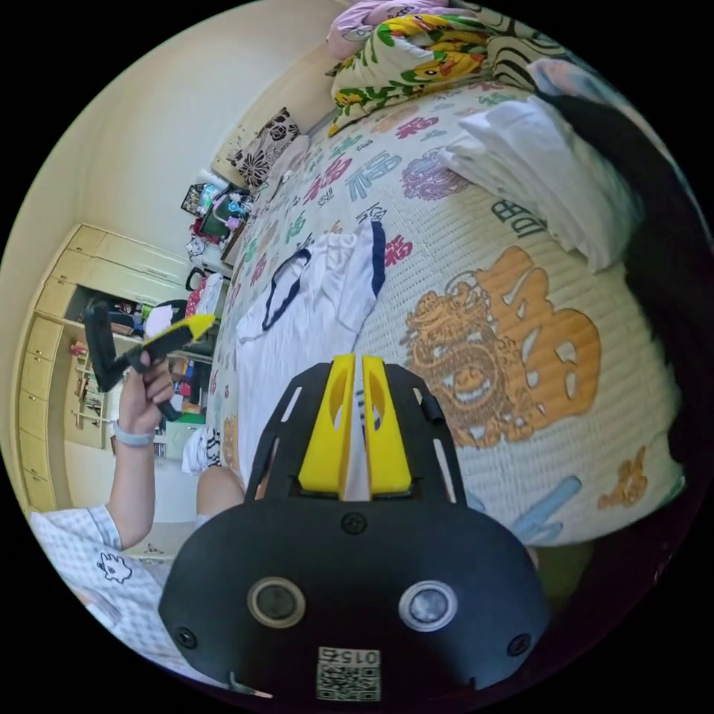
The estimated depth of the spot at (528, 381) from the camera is 0.14m.
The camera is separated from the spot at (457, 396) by 0.18m.
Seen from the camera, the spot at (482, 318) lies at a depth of 0.17m.
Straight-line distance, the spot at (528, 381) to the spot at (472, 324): 0.07m.
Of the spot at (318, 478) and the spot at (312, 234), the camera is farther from the spot at (312, 234).
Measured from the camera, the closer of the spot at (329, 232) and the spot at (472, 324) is the spot at (472, 324).
